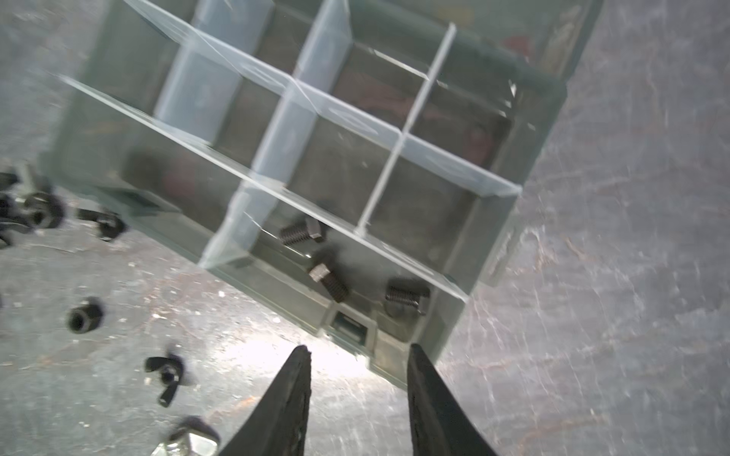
The black nut at (84, 317) is positioned to the gripper's left.
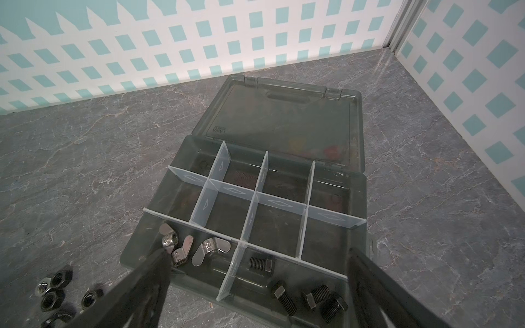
The black nut at (63, 277) is positioned to the gripper's left.
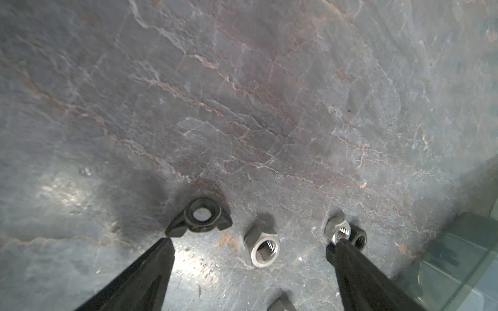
The black nut at (358, 234) is positioned to the gripper's right.
